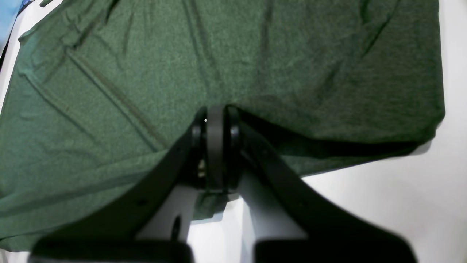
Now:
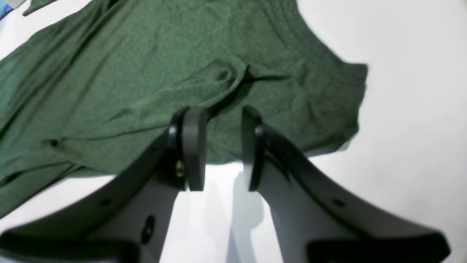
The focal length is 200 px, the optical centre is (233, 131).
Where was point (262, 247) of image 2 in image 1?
hidden
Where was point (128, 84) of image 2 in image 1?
[142, 60]
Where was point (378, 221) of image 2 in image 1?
on the gripper
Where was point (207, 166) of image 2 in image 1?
hidden
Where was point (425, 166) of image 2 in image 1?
out of view
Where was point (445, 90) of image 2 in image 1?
out of view
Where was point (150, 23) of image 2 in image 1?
out of view
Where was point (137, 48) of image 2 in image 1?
[149, 22]
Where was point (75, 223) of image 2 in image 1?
on the gripper
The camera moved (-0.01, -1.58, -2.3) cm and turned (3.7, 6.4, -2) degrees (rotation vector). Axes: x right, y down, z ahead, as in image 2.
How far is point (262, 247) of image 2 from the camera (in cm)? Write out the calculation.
In image 1: hidden, so can't triangulate
Depth by eye ≈ 17.4 cm
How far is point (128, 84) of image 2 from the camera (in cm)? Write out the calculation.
In image 1: (142, 60)
Lens distortion: small
With the camera's turn undone = (142, 60) rotated by (-3.7, -6.4, 2) degrees = (118, 67)
Disparity in y = 67 − 84 = -17 px
Pixels from centre = 67 − 131 = -64 px
Depth = (focal length × move down − pixels from centre × move ahead) / disparity = (200 × (-1.58) − (-64) × (-2.3)) / (-17) = (-316 − 147.2) / (-17) = -463.2 / (-17) = 27.2 cm
